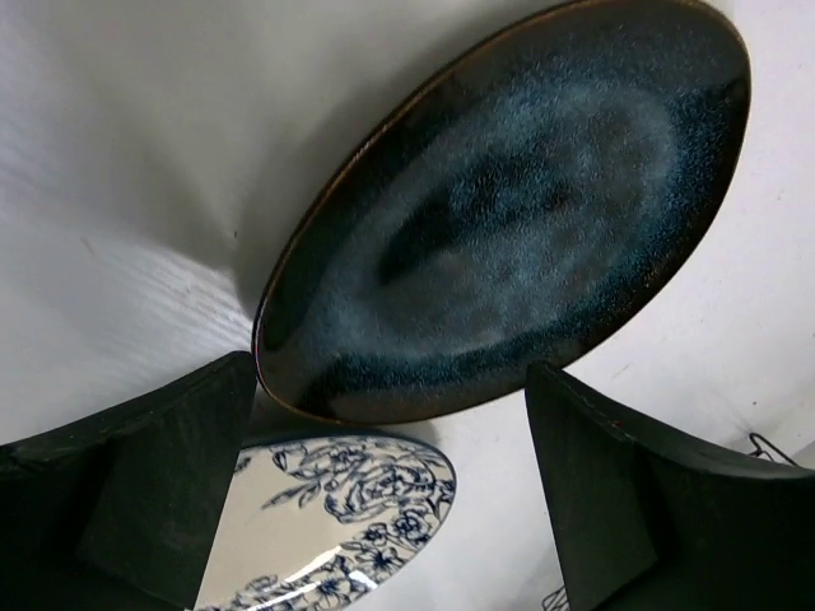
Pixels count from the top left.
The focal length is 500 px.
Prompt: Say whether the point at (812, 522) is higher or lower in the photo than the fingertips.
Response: Lower

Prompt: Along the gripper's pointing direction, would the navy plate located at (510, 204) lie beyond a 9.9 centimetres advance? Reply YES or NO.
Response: NO

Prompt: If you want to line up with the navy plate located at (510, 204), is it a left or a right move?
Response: Right

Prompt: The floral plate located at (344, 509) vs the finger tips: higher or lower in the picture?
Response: Lower

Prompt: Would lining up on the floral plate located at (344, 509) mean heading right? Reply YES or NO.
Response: NO

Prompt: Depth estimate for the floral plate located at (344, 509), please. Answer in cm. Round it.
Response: 27 centimetres

